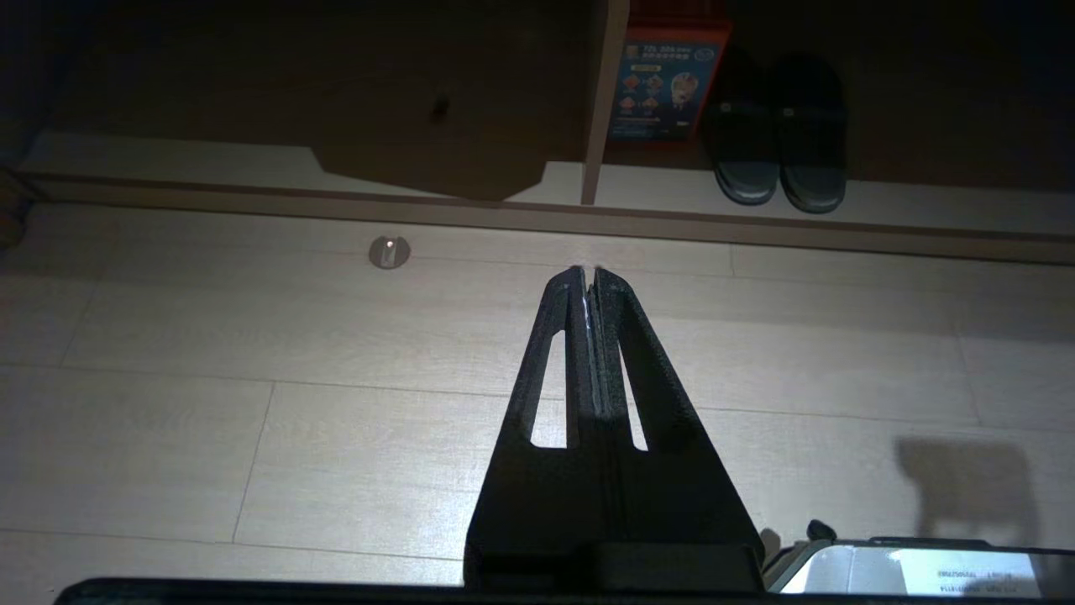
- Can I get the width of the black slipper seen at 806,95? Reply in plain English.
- From the image, the width of the black slipper seen at 806,95 is estimated at 0.103 meters.
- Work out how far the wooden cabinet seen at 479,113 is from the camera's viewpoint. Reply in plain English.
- The camera is separated from the wooden cabinet seen at 479,113 by 0.804 meters.
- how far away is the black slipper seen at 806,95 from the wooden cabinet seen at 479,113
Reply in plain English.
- The vector from the wooden cabinet seen at 479,113 to the black slipper seen at 806,95 has a length of 0.474 meters.
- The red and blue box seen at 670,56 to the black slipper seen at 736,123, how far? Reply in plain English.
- From the red and blue box seen at 670,56 to the black slipper seen at 736,123 it is 0.171 meters.
